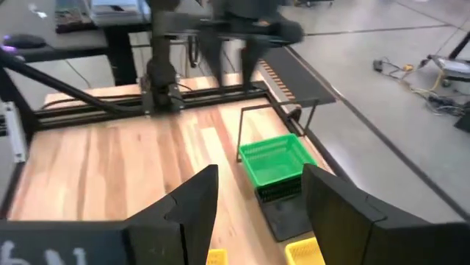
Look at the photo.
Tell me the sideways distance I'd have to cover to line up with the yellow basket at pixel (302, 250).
Right: 0.099 m
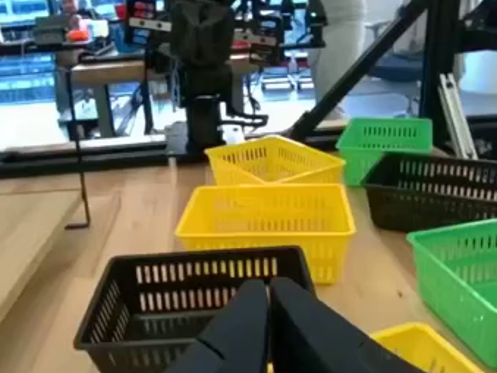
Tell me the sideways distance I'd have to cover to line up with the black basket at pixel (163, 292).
Left: 0.059 m
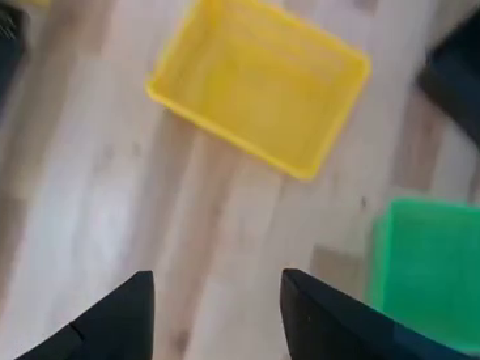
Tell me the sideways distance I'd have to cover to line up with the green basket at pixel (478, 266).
Right: 0.263 m
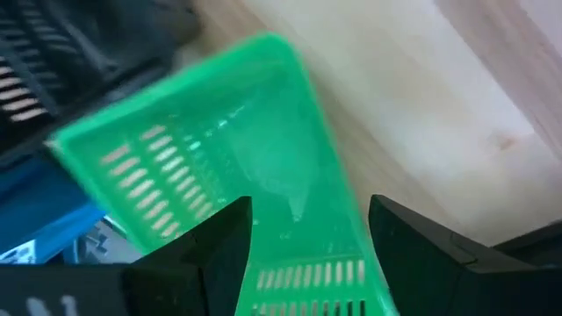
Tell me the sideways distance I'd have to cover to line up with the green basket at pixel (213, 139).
Left: 0.055 m
